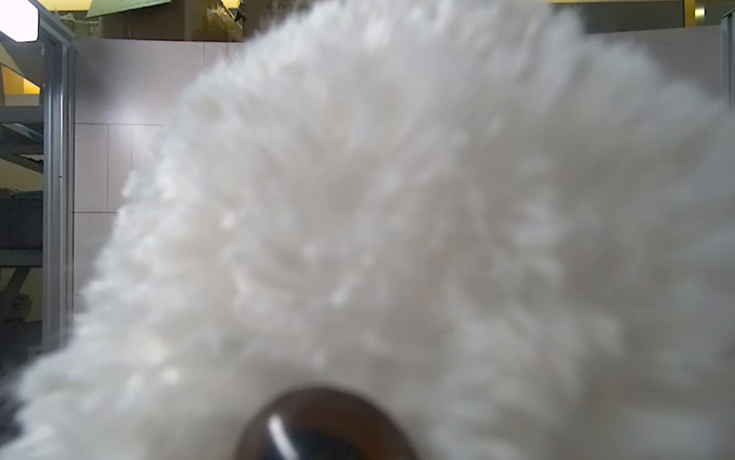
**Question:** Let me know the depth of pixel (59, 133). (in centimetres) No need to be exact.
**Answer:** ~70 cm

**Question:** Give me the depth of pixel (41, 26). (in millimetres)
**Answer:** ~644 mm

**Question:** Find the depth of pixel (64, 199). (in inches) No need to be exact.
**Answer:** ~28 in

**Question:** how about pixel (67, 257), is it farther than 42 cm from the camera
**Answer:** yes

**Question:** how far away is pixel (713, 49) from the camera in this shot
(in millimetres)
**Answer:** ~853 mm

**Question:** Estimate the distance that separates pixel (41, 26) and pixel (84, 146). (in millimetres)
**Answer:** ~160 mm

